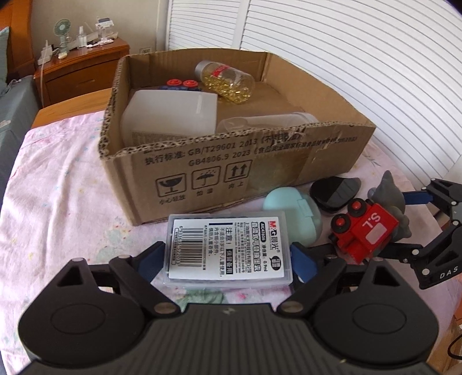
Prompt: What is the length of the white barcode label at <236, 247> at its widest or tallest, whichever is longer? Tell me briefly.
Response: I'd put the white barcode label at <236, 247> at 74 mm.

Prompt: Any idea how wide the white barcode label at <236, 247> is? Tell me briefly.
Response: It measures about 42 mm.

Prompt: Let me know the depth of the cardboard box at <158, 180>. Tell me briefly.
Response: Depth: 128 mm.

